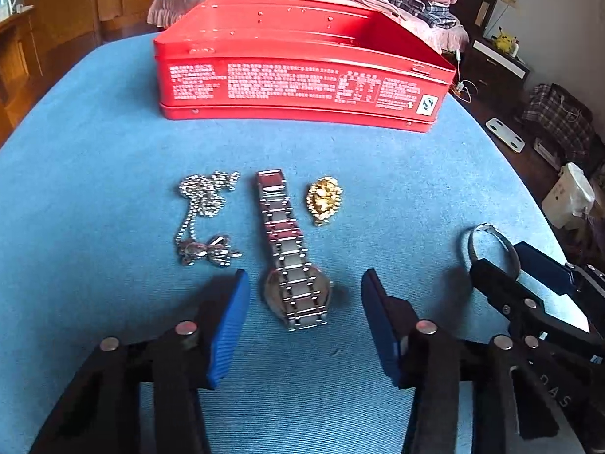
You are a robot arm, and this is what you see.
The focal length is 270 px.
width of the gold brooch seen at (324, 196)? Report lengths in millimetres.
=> 23 mm
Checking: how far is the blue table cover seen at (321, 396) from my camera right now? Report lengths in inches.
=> 3.7 in
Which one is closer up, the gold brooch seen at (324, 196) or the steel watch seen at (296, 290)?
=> The steel watch
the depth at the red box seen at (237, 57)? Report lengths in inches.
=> 6.4 in
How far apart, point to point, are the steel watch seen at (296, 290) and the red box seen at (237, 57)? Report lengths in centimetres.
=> 15.2 cm
